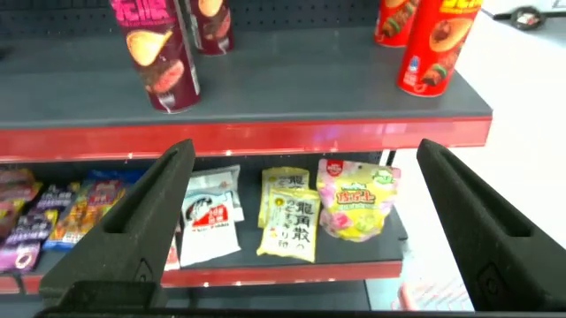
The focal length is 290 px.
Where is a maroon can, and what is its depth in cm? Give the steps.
Location: (164, 53)
Edge pixels: (133, 60), (185, 40)
Apparent span = sqrt((185 - 133)^2 + (60 - 40)^2) = 56 px
Physical span: about 6.1 cm
Distance = focal length * physical span / apparent span = 290 * 6.1 / 56 = 31.6 cm
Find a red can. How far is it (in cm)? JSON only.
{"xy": [439, 49], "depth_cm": 34.1}
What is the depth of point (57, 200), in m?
0.776
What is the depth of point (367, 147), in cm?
37.6
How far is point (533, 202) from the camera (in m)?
1.387
